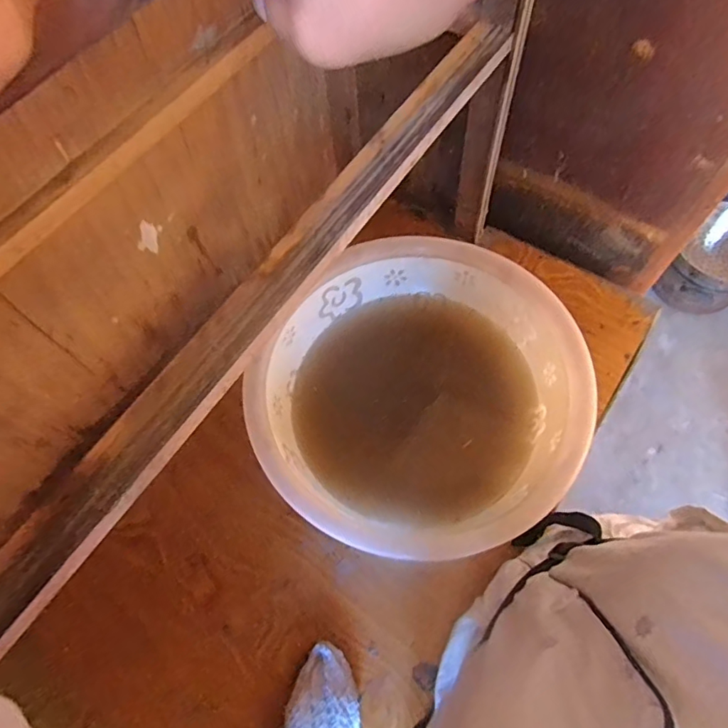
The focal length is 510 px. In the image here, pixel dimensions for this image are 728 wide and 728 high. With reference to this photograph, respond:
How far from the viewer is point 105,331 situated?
588 millimetres

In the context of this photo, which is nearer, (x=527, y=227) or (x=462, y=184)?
(x=462, y=184)

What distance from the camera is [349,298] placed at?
664 mm

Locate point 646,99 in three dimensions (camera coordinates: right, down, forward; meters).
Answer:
(0.312, -0.292, 0.565)

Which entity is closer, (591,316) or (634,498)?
(591,316)

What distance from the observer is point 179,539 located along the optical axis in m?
0.635

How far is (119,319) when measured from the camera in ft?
1.952

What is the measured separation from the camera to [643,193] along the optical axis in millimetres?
660

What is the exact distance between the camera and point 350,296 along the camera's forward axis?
66.3cm

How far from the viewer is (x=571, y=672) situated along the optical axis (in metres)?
0.222

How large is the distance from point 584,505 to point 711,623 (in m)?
1.321

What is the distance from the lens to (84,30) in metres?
0.194

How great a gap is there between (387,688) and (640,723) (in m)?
0.418

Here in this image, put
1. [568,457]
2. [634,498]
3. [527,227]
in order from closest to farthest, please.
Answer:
[568,457] → [527,227] → [634,498]

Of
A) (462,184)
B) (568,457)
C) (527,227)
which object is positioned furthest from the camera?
(527,227)

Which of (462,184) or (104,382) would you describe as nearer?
(104,382)

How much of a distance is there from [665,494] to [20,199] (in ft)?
5.234

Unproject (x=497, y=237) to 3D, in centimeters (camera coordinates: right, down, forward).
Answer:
(20.3, -19.2, 77.8)

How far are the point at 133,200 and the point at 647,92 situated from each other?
56.5 cm

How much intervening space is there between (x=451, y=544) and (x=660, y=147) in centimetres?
51.2

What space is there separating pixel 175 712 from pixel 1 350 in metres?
0.417

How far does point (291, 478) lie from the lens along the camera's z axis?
52.5 cm

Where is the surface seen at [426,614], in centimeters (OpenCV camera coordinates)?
(7.0, 28.0, 57.2)
